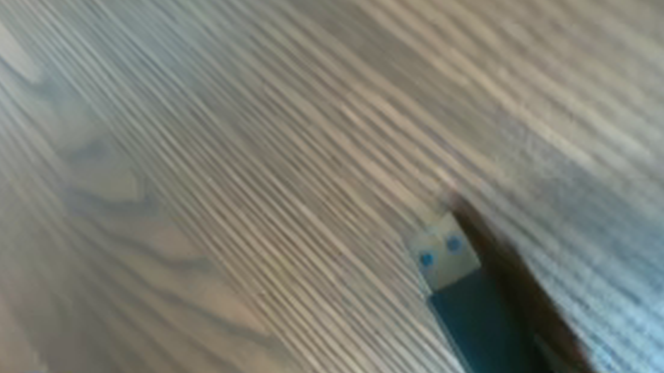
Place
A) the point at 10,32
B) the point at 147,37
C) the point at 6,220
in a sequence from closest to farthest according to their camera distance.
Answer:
the point at 147,37 → the point at 10,32 → the point at 6,220

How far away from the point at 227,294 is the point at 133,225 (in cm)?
4.8

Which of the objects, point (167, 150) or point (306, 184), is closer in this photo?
point (306, 184)

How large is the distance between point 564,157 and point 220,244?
0.360ft

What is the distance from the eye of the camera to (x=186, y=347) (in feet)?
0.80

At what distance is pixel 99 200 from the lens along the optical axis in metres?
0.27

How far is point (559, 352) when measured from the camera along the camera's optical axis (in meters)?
0.15

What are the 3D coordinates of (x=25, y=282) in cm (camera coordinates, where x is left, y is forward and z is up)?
(12.6, 32.2, -3.9)

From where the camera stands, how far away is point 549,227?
0.476 feet

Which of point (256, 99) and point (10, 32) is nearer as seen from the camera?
point (256, 99)

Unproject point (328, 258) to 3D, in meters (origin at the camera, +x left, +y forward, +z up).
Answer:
(0.001, 0.190, -0.017)

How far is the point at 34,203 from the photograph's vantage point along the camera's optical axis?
0.30m

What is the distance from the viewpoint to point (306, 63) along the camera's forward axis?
7.15 inches

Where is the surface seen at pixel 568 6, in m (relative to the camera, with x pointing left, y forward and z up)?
(-0.041, 0.134, 0.031)

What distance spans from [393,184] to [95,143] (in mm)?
129

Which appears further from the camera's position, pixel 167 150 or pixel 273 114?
pixel 167 150

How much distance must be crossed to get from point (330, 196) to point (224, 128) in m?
0.04

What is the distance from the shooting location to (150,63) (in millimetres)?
227

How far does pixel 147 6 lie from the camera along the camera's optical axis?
0.731ft

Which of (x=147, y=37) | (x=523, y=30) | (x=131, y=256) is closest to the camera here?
(x=523, y=30)

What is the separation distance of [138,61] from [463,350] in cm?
13.3

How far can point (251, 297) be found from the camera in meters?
0.21

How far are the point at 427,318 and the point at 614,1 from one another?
0.255 ft
